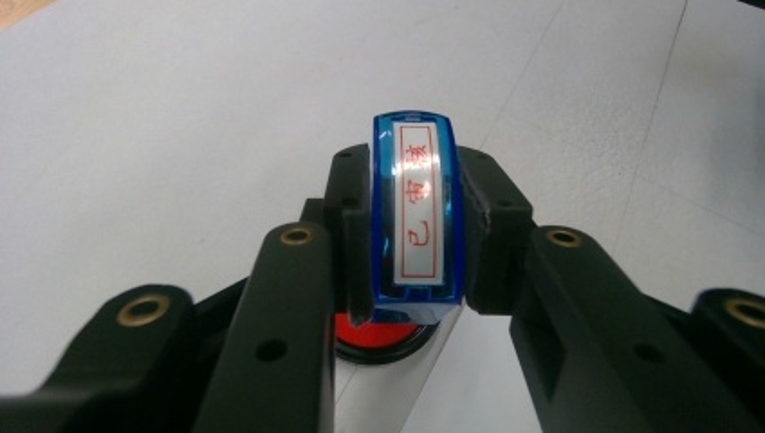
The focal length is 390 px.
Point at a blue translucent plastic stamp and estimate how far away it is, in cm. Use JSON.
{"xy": [417, 249], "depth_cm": 9.8}
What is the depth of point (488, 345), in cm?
18.4
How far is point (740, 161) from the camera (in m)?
0.26
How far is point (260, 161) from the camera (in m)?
0.22
